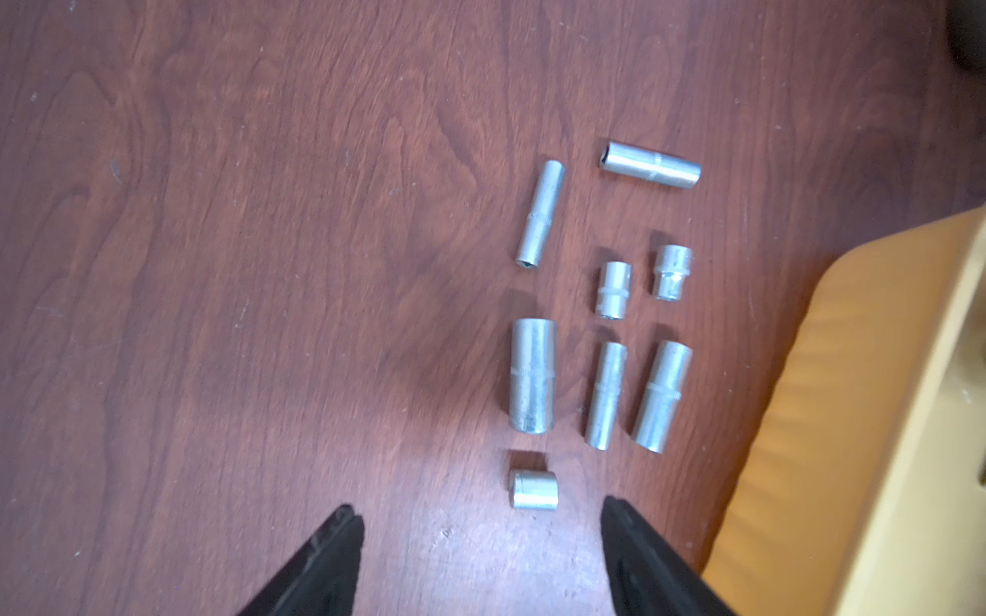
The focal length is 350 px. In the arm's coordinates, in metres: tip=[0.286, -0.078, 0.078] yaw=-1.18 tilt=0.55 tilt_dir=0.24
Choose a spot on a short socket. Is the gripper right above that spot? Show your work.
Short socket: at (614, 278)
Going straight down, the gripper lands at: (473, 438)
Error right in the picture ≈ 0.064 m
Error up in the picture ≈ 0.070 m
Picture right, in the arm's axes = (cos(yaw), sin(yaw)) = (cos(-1.18), sin(-1.18)) = (0.381, -0.925)
Picture up, in the arm's axes = (-sin(yaw), cos(yaw)) = (0.925, 0.381)
Move = error right · picture right + error up · picture up = 0.064 · (0.381, -0.925) + 0.070 · (0.925, 0.381) = (0.089, -0.033) m
Goal = tip + move = (0.286, -0.078) + (0.089, -0.033) = (0.375, -0.111) m
Distance to move = √(0.089² + (-0.033)²) = 0.095 m
Lined up (within 0.02 m)? 0.095 ≥ 0.02, so no
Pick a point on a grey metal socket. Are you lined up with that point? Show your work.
Grey metal socket: at (532, 353)
Going straight down, the gripper lands at: (473, 438)
Error right in the picture ≈ 0.024 m
Error up in the picture ≈ 0.038 m
Picture right, in the arm's axes = (cos(yaw), sin(yaw)) = (cos(-1.18), sin(-1.18)) = (0.381, -0.925)
Picture up, in the arm's axes = (-sin(yaw), cos(yaw)) = (0.925, 0.381)
Move = error right · picture right + error up · picture up = 0.024 · (0.381, -0.925) + 0.038 · (0.925, 0.381) = (0.044, -0.008) m
Goal = tip + move = (0.286, -0.078) + (0.044, -0.008) = (0.330, -0.086) m
Distance to move = √(0.044² + (-0.008)²) = 0.045 m
Lined up (within 0.02 m)? 0.045 ≥ 0.02, so no
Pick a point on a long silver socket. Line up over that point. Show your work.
Long silver socket: at (662, 394)
Going straight down, the gripper lands at: (473, 438)
Error right in the picture ≈ 0.087 m
Error up in the picture ≈ 0.020 m
Picture right, in the arm's axes = (cos(yaw), sin(yaw)) = (cos(-1.18), sin(-1.18)) = (0.381, -0.925)
Picture up, in the arm's axes = (-sin(yaw), cos(yaw)) = (0.925, 0.381)
Move = error right · picture right + error up · picture up = 0.087 · (0.381, -0.925) + 0.020 · (0.925, 0.381) = (0.052, -0.073) m
Goal = tip + move = (0.286, -0.078) + (0.052, -0.073) = (0.338, -0.151) m
Distance to move = √(0.052² + (-0.073)²) = 0.090 m
Lined up before moving (within 0.02 m)? 0.090 ≥ 0.02, so no
